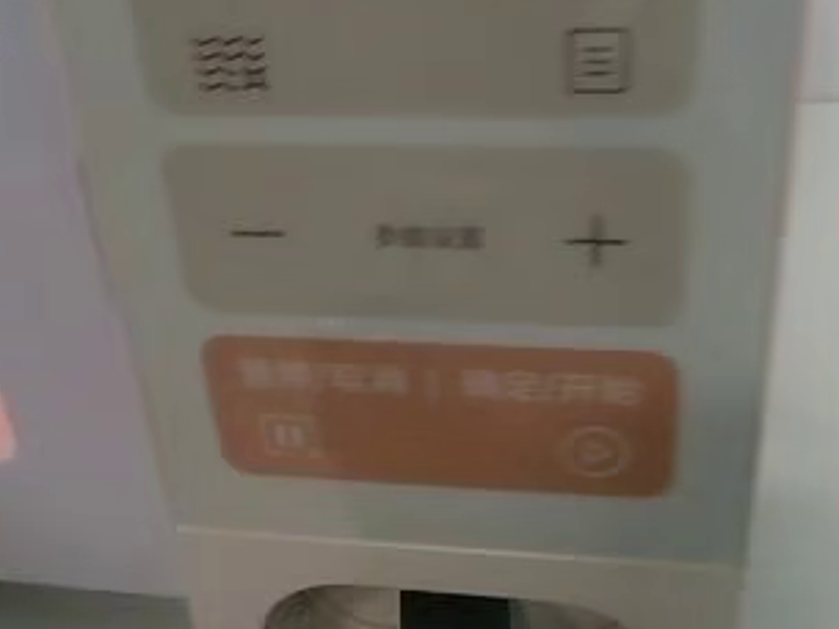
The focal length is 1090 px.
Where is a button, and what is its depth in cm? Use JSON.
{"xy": [553, 235], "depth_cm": 12.0}
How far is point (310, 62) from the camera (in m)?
0.115
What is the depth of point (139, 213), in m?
0.128
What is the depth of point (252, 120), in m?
0.119
